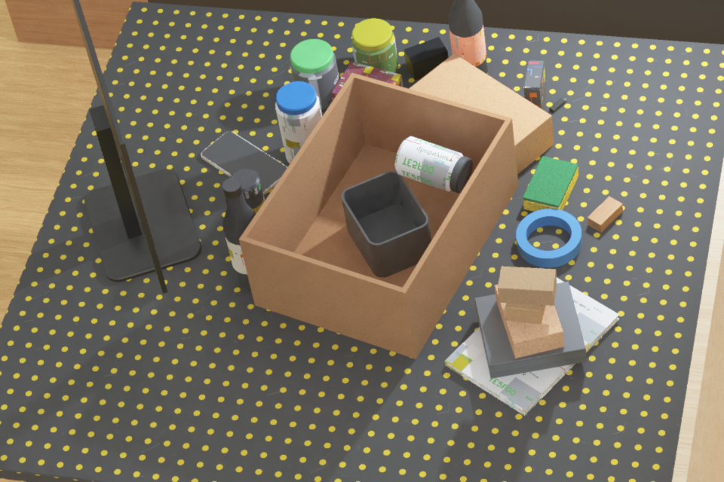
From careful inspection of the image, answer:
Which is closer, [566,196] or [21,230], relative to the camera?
[566,196]

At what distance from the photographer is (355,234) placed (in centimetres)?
371.2

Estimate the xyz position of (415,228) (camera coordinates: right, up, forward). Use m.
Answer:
(0.087, 0.020, 3.642)

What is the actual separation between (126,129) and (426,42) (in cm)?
56.2

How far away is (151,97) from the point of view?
13.242 ft

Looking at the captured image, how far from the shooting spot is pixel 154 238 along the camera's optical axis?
149.59 inches

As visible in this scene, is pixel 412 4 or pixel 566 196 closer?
pixel 566 196

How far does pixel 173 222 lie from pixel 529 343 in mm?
707

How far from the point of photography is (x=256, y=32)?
411.6 cm

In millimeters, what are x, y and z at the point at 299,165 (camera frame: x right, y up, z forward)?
(-103, 126, 3671)

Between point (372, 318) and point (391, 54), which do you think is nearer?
point (372, 318)

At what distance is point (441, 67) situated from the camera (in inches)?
153.39

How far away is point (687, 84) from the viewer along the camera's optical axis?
390.2 centimetres

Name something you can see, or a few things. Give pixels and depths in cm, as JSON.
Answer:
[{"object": "jar", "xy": [433, 165], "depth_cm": 366.5}, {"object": "block", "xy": [424, 57], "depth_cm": 395.9}]

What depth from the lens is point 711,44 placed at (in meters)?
3.960

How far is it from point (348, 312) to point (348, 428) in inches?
7.56

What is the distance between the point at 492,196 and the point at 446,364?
0.311m

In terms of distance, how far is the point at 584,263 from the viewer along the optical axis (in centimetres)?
366.7
